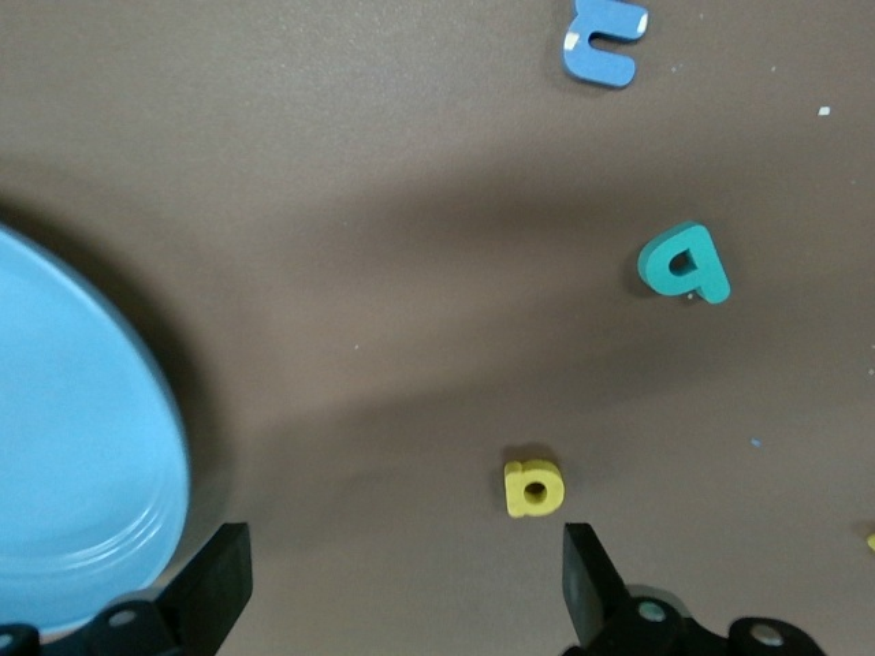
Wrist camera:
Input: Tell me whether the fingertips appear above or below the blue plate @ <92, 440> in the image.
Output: below
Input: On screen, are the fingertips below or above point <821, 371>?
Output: below
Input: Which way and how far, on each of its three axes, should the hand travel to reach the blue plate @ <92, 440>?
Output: left: 13.4 cm, up: 1.3 cm, forward: 5.4 cm
